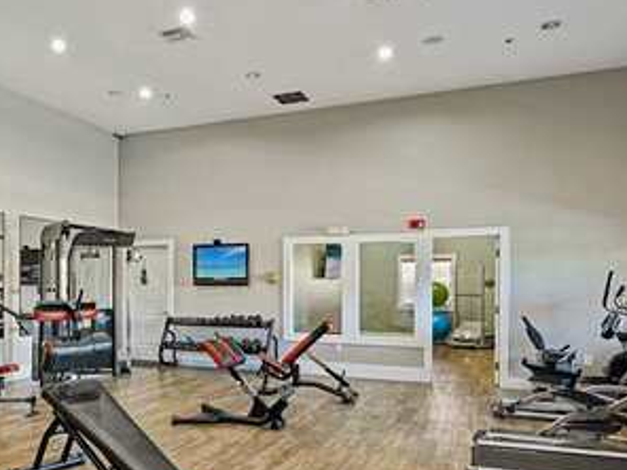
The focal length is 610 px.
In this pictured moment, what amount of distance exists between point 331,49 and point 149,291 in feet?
16.5

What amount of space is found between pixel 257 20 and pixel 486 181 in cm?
397

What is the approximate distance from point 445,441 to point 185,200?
611 centimetres

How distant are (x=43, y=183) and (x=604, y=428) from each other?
7.27 m

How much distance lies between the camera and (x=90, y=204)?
9.32 metres

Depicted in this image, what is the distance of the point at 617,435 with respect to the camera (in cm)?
571

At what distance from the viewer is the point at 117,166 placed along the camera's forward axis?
10150 millimetres

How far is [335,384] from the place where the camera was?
8178mm

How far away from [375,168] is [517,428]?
436 cm

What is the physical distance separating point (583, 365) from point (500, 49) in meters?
3.95

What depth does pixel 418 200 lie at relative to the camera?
8851 millimetres

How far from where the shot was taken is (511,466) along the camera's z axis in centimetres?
367

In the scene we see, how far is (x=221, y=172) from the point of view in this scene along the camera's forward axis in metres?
9.75

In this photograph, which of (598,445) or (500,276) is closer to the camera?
(598,445)

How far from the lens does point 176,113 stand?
917cm

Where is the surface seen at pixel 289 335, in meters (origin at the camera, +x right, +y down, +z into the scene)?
(-0.41, 1.55, 9.27)

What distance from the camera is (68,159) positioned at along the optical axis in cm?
888

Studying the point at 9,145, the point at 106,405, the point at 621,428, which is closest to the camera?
the point at 106,405

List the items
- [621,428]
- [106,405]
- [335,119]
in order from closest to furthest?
[106,405] < [621,428] < [335,119]

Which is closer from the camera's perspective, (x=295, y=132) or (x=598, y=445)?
(x=598, y=445)

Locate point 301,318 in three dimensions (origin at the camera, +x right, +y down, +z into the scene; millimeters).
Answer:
(-221, 1293, 9306)

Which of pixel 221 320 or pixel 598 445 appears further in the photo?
pixel 221 320

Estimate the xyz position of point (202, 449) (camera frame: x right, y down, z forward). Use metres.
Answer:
(-0.89, 1.70, 4.63)
